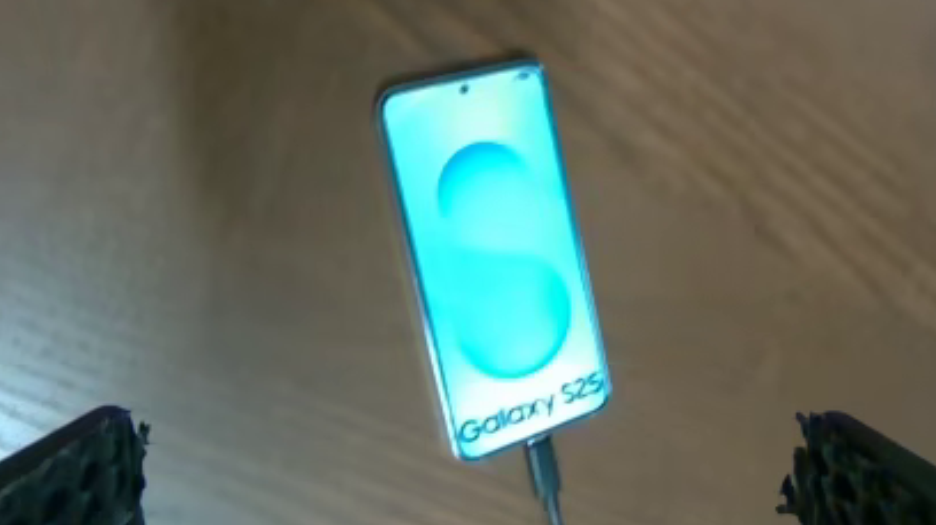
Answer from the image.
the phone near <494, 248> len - 14.6 cm
